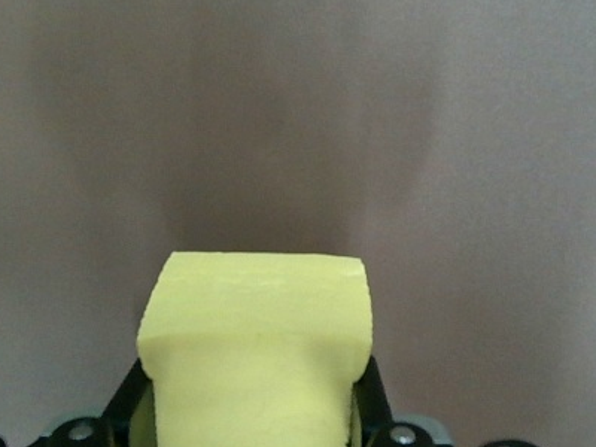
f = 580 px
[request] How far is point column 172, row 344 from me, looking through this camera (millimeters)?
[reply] Around 147 mm.
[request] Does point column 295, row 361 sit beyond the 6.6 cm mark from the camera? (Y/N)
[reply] Y.
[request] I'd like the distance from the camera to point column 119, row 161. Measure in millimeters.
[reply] Around 219 mm.
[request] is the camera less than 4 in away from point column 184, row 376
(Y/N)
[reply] N.
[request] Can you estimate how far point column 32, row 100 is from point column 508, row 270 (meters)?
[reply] Around 0.190 m.
